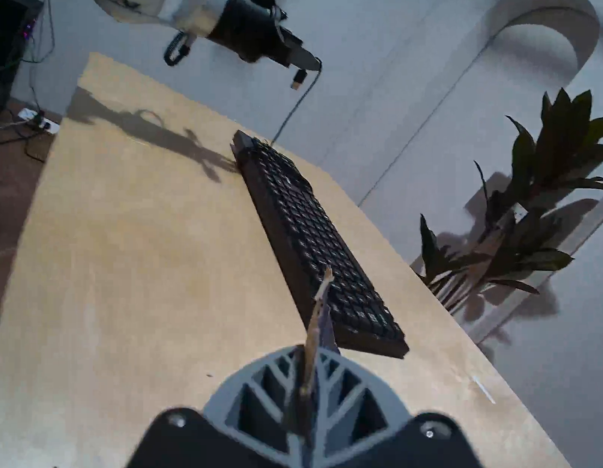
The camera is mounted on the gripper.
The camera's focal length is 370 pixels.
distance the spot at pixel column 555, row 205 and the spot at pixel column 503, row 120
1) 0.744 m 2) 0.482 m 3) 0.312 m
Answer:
1)
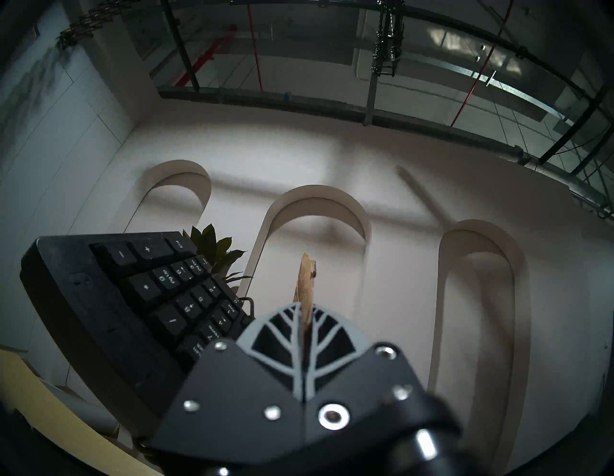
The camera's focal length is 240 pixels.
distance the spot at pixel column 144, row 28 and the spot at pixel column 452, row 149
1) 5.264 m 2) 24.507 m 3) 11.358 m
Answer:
1)
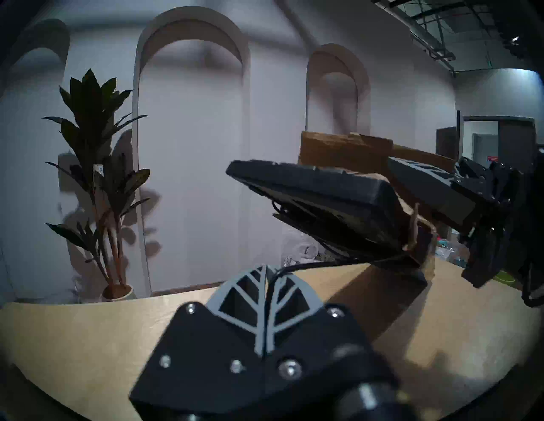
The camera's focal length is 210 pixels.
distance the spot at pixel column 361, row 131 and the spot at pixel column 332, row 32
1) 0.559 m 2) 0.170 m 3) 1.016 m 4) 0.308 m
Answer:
3)
